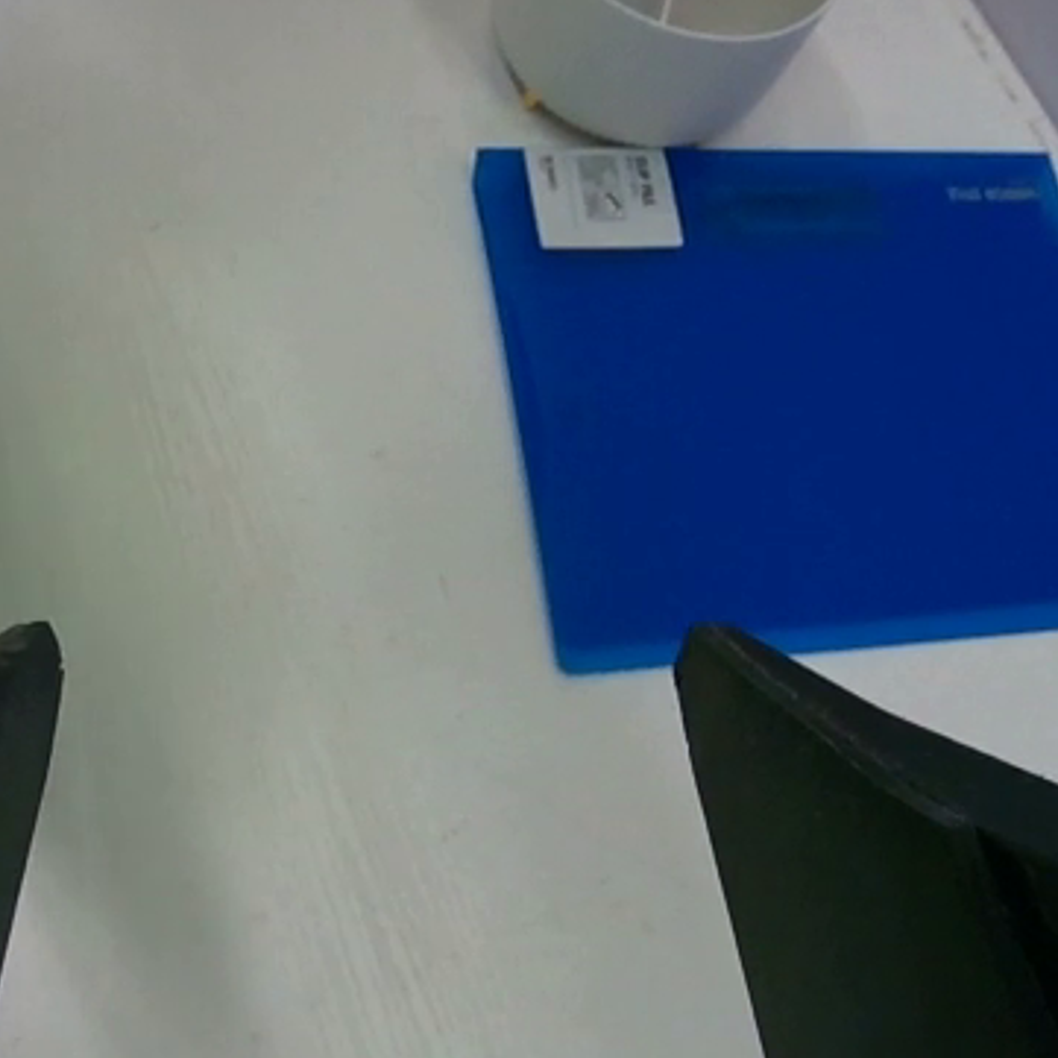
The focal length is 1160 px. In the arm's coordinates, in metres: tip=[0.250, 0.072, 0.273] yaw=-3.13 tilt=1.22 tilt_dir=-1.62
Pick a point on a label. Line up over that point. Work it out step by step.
Label: at (605, 197)
Where the gripper would land: (247, 841)
Gap right in the picture ≈ 0.158 m
Gap up in the picture ≈ 0.288 m
Picture right, in the arm's axes = (cos(yaw), sin(yaw)) = (cos(-3.13), sin(-3.13)) = (-1.000, -0.012)
Picture up, in the arm's axes = (-sin(yaw), cos(yaw)) = (0.012, -1.000)
Move = gap right × picture right + gap up × picture up = 0.158 × (-1.000, -0.012) + 0.288 × (0.012, -1.000) = (-0.155, -0.290) m
New position = tip + move = (0.250, 0.072) + (-0.155, -0.290) = (0.095, -0.218) m
Length of the move = √((-0.155)² + (-0.290)²) = 0.329 m
Lined up before the move (within 0.02 m)? 0.329 ≥ 0.02, so no
